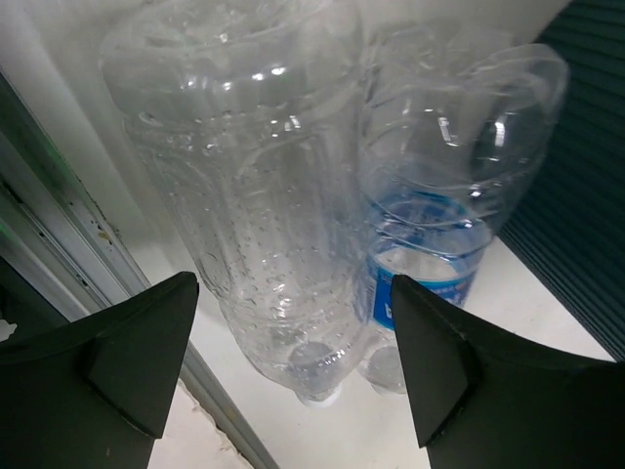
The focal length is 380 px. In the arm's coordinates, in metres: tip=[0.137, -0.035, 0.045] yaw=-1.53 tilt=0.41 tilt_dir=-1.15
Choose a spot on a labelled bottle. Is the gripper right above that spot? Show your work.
Labelled bottle: pixel (439, 244)
Going straight down, the gripper lands at: (262, 222)
Offset right in the image ≈ 0.060 m
Offset up in the image ≈ 0.007 m, ignoring height (the point only appears below the landing spot because of the viewpoint)
Image right, in the arm's axes = (cos(yaw), sin(yaw)) = (cos(-1.53), sin(-1.53)) = (0.041, -0.999)
Image up, in the arm's axes = (-sin(yaw), cos(yaw)) = (0.999, 0.041)
Move = offset right × image right + offset up × image up = 0.060 × (0.041, -0.999) + 0.007 × (0.999, 0.041) = (0.009, -0.060) m
New position = tip + move = (0.137, -0.035) + (0.009, -0.060) = (0.146, -0.095) m
Distance to move = √(0.009² + (-0.060)²) = 0.061 m
Lined up (within 0.02 m)? 0.061 ≥ 0.02, so no
